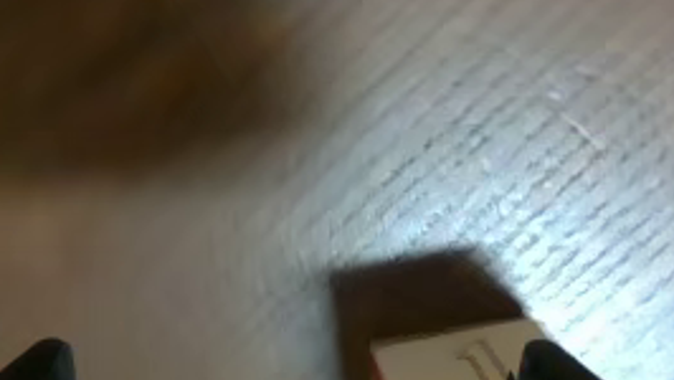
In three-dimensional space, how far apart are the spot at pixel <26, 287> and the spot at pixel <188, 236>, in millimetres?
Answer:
29
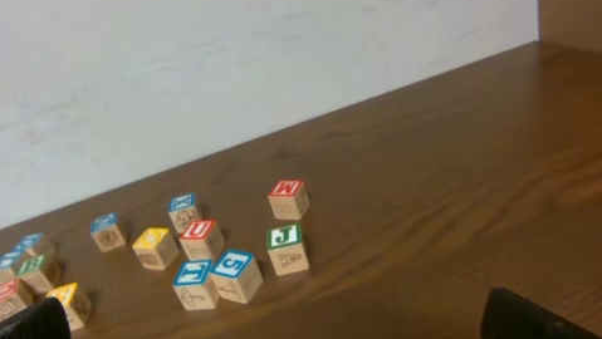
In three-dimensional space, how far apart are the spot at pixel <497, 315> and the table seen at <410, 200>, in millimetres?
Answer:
319
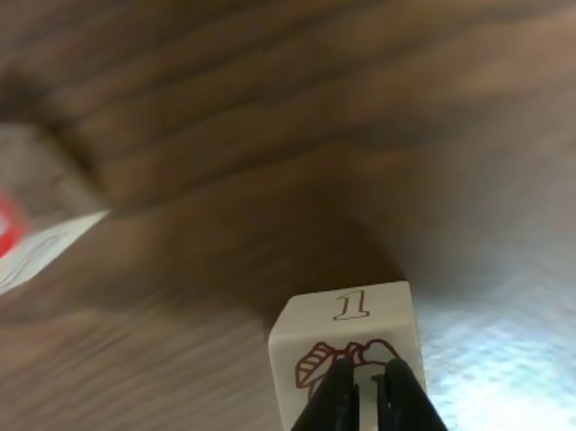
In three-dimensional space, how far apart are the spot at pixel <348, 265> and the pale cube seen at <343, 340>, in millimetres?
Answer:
32
